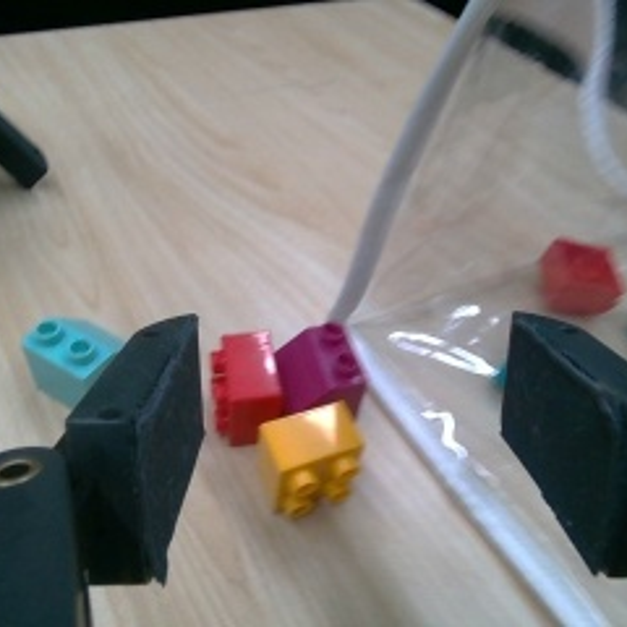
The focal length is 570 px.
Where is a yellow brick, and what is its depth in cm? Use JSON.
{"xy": [309, 442], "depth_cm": 19.3}
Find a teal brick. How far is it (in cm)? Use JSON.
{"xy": [71, 346], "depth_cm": 20.7}
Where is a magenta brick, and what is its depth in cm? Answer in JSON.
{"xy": [317, 364], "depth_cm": 22.1}
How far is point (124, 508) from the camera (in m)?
0.07
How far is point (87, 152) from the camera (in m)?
0.35
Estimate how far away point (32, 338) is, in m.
0.21
